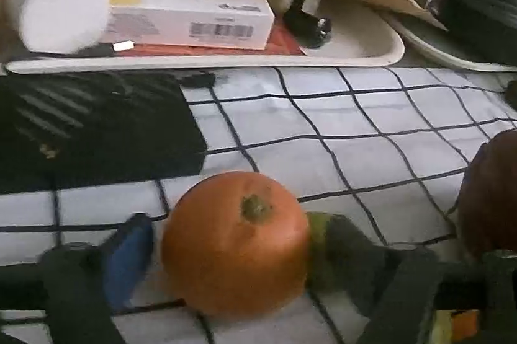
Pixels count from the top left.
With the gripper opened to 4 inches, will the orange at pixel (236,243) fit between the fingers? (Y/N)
Y
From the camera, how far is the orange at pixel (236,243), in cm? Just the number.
13.2
